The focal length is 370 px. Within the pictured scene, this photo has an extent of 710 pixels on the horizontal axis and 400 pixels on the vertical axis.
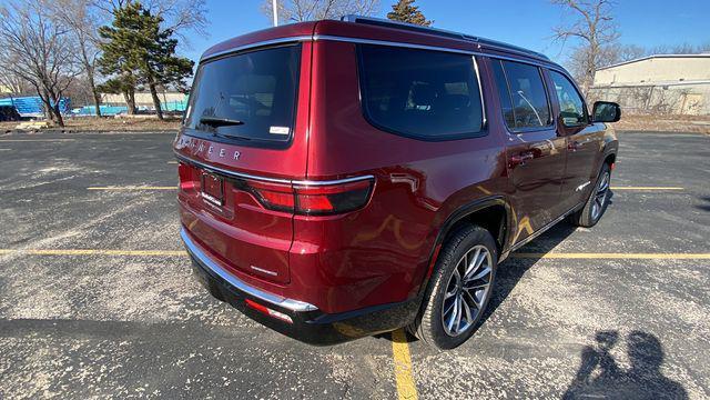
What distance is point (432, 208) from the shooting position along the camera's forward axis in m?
2.03

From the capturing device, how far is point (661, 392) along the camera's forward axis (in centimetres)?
218

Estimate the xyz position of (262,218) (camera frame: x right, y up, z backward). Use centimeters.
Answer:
(-45, -9, -182)

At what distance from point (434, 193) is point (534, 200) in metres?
1.44

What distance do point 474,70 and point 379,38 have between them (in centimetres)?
87

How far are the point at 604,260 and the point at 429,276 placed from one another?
9.32 ft

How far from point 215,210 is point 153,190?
560 cm

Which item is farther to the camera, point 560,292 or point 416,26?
point 560,292

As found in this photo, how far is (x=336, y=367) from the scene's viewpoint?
2.41 m

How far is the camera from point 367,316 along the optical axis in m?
1.94

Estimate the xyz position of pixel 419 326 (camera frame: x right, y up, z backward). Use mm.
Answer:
(408, -791, -2354)

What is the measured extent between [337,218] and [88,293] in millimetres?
2875

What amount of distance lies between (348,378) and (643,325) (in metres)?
2.28

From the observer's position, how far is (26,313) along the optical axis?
2992 mm

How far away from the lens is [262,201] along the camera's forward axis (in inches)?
70.7

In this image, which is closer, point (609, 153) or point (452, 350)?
point (452, 350)

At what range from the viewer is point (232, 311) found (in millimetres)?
2992

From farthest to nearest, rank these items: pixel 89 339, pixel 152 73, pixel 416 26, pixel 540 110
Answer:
pixel 152 73
pixel 540 110
pixel 89 339
pixel 416 26

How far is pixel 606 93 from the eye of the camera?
3259cm

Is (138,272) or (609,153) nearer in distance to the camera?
(138,272)

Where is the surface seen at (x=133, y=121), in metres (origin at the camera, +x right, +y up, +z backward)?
(-15.12, 5.34, -25.59)

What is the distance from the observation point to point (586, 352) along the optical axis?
2.54 meters

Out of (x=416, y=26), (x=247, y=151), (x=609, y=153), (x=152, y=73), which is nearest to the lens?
(x=247, y=151)
